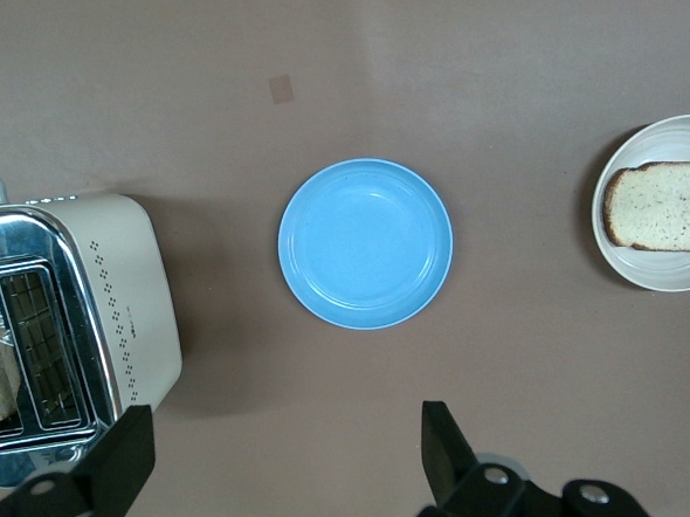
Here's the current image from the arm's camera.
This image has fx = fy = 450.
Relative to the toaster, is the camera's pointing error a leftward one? no
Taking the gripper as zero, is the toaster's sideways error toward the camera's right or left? left
